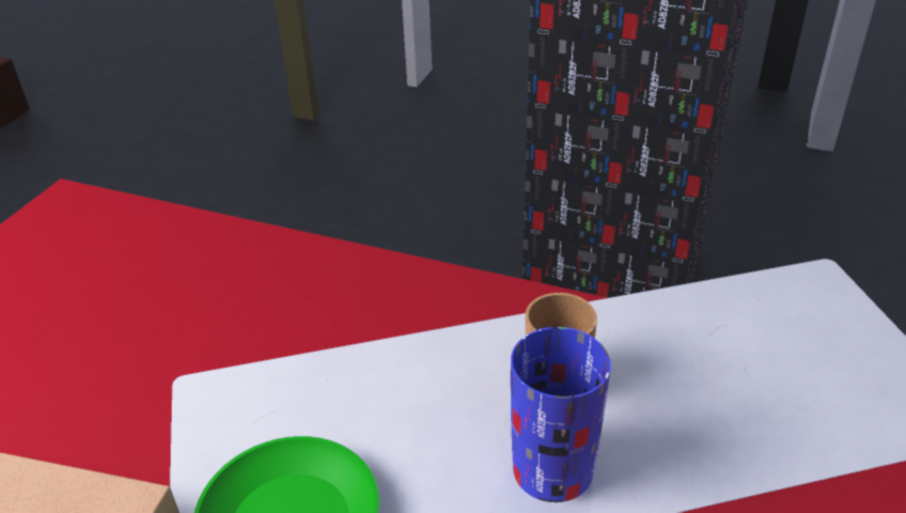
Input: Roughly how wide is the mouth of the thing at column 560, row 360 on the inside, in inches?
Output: 2.5
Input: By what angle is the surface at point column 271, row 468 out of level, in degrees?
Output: 36
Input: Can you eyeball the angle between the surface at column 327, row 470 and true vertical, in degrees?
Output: 54
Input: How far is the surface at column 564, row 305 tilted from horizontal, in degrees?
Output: 90
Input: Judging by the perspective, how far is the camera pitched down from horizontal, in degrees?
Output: 38
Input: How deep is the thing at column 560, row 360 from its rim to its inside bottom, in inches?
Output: 4.2
